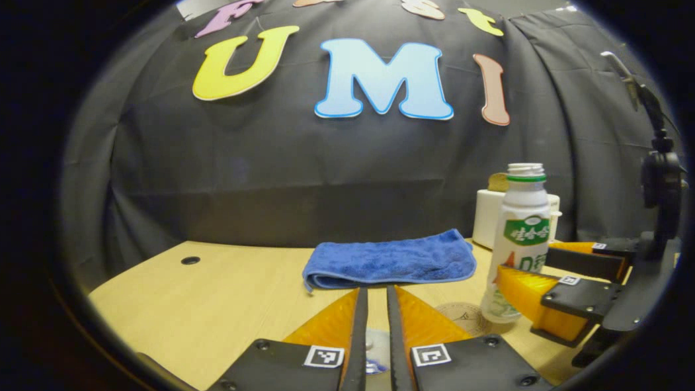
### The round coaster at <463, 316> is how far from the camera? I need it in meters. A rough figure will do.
0.22 meters

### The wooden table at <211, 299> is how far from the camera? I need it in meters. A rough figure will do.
0.28 meters

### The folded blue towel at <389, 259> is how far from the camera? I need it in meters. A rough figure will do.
0.40 meters

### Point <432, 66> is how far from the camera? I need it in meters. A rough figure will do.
0.52 meters

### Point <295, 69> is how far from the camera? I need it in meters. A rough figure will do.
0.51 meters

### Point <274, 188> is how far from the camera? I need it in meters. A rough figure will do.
0.55 meters

